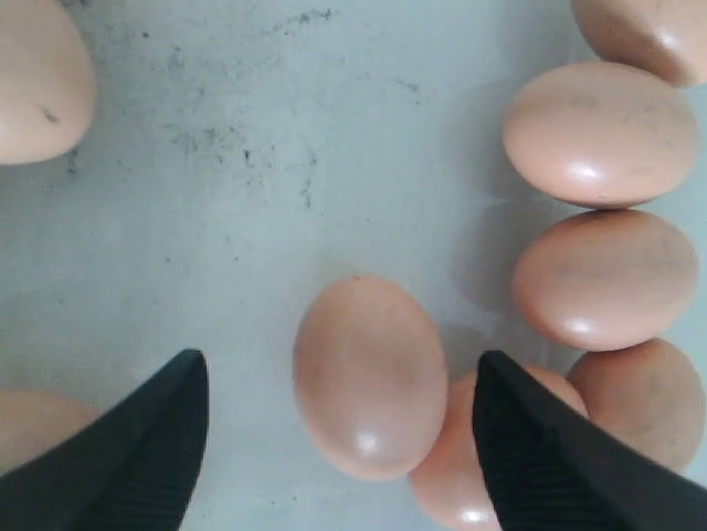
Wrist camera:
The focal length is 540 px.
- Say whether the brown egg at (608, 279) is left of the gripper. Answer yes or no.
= no
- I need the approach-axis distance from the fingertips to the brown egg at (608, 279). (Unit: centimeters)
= 4.2
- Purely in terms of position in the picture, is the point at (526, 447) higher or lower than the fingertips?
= lower
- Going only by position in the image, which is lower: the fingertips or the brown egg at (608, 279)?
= the fingertips
